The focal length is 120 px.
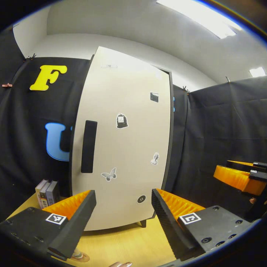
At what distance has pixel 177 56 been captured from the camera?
1745 millimetres

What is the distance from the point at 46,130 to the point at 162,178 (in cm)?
81.9

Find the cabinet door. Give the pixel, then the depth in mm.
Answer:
(124, 148), 408 mm

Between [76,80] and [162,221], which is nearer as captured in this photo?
[162,221]

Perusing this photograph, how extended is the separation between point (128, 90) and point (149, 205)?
564 millimetres

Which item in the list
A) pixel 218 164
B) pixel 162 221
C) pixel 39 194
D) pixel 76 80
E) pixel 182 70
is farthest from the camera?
pixel 182 70

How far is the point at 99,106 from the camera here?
15.39 inches

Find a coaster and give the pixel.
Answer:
[80,256]

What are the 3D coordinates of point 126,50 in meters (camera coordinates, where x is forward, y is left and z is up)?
(1.239, 0.060, 1.279)

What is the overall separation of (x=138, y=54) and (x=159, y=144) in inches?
60.25

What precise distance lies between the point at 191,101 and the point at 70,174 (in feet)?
4.857

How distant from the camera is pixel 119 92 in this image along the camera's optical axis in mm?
415

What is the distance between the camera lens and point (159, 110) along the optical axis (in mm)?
456

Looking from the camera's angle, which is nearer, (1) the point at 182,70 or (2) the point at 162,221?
(2) the point at 162,221

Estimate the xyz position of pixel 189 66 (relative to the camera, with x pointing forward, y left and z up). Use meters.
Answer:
(1.798, -1.125, 1.482)

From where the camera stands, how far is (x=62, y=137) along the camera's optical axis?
734 mm

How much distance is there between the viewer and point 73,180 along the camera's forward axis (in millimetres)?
346

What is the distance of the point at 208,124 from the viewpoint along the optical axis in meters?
1.095

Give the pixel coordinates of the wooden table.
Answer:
(124, 244)

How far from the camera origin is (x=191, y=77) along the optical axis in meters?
1.742
